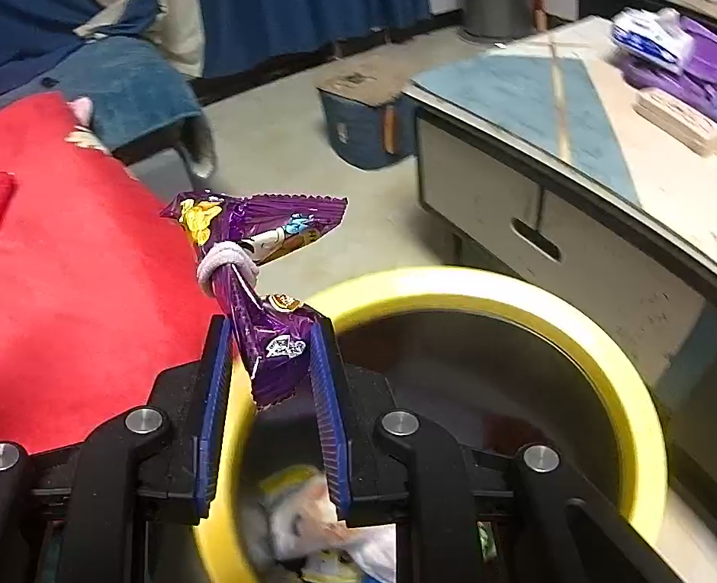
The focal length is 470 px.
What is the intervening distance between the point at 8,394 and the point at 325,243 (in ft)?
3.236

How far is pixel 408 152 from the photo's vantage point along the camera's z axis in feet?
4.454

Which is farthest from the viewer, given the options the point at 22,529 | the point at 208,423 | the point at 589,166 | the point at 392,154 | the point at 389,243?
the point at 392,154

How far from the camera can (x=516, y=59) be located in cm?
81.1

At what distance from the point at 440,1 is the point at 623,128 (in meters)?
1.889

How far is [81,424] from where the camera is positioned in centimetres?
21.5

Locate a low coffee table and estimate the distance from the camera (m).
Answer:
(541,113), 0.661 m

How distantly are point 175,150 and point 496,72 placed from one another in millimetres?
748

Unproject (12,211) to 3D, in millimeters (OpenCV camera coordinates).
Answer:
(-328, -67, 355)

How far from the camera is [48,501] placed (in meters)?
0.061

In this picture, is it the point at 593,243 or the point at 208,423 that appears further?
the point at 593,243

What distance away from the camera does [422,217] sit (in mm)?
1195

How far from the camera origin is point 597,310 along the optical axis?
644mm

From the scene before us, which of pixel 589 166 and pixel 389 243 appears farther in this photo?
pixel 389 243

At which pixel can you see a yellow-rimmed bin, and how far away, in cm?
(580, 326), 29.4 cm

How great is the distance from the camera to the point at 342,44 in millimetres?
2003

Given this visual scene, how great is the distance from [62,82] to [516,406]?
51.88 inches

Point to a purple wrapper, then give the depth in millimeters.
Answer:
(260, 241), 132 millimeters

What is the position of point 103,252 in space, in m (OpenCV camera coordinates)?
(-0.180, -0.024, 0.298)

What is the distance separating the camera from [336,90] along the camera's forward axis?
125.2 cm
